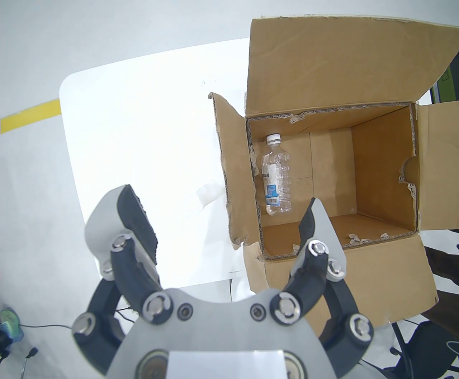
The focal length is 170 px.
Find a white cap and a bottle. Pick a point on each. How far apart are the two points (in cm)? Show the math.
White cap: at (273, 137), depth ~ 37.9 cm
Bottle: at (274, 162), depth ~ 37.8 cm
Difference in the image plane ~ 5.5 cm
Depth difference = 37.9 - 37.8 = 0.1 cm
Distance = sqrt(difference in the image plane**2 + depth difference**2) = sqrt(5.5**2 + 0.1**2) = 5.5 cm
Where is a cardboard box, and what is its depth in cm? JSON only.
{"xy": [340, 86], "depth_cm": 23.1}
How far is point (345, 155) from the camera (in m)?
0.428
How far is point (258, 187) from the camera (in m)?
0.431
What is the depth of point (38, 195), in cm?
101.3
